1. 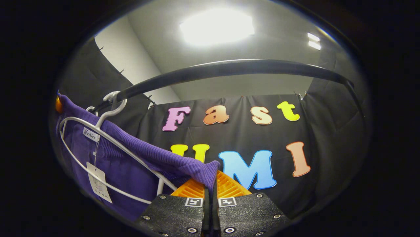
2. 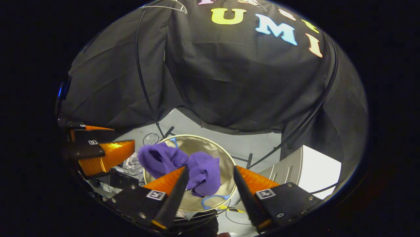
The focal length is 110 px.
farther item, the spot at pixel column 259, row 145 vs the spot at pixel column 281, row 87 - the spot at pixel column 259, row 145
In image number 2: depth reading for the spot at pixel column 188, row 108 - 1.043m
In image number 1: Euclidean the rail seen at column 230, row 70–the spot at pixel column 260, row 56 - 2.119m
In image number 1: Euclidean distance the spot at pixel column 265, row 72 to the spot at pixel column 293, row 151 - 0.670m
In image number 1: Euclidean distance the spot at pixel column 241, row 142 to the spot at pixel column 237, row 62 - 0.634m
